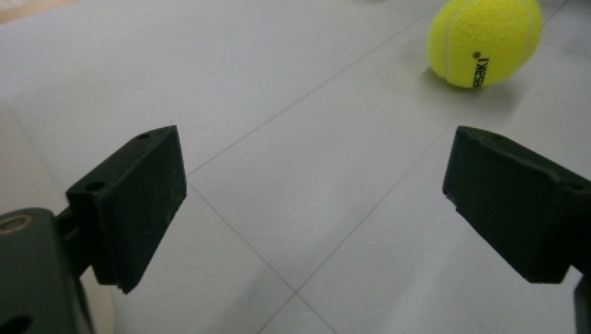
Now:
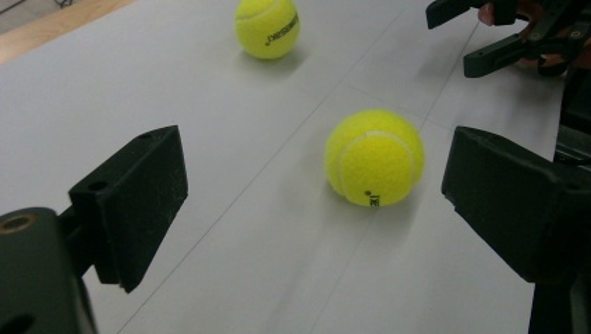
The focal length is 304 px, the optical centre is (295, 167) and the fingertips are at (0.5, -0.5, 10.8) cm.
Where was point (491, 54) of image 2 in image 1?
out of view
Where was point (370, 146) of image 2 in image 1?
[487, 2]
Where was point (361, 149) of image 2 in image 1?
[476, 7]
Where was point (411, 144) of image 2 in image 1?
[532, 5]
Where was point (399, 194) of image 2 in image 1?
[510, 59]
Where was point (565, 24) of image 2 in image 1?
out of view
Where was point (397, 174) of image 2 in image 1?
[513, 32]
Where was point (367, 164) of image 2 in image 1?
[481, 20]
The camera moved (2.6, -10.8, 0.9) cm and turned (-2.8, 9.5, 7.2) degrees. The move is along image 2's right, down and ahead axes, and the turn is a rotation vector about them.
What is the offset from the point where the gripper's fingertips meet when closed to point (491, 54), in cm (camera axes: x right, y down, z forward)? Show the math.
Same point in image 1: out of view, so can't triangulate
Depth ≈ 24.0 cm
Right of the camera ≈ 15.7 cm
Down from the camera ≈ -9.0 cm
Offset = (right, down, depth) - fingertips = (15.7, -9.0, 24.0) - (0.5, -0.5, 10.8) = (15.2, -8.5, 13.2) cm
Is that point where the fingertips would close? no
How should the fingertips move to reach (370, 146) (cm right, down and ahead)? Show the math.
Same point in image 1: (487, 2)
Lens distortion: small
With the camera's turn undone = (487, 2) rotated by (2.8, -9.5, -7.2) degrees = (406, -22)
Parallax in y = -22 - 146 = -168 px
Pixels from centre = -22 - 167 = -189 px
Depth = (focal length × move down - pixels from centre × move ahead) / parallax = (304 × (-10.8) - (-189) × 0.9) / (-168) = (-3283.2 - (-170.1)) / (-168) = -3113.1 / (-168) = 18.5 cm
Right of the camera = (x - centre x) × depth / focal length = (370 - 295) × 18.5 / 304 = 4.6 cm
Down from the camera = (y - centre y) × depth / focal length = (146 - 167) × 18.5 / 304 = -1.3 cm
Offset = (right, down, depth) - fingertips = (4.6, -1.3, 18.5) - (0.5, -0.5, 10.8) = (4.1, -0.8, 7.7) cm
Is that point where the fingertips would close? no
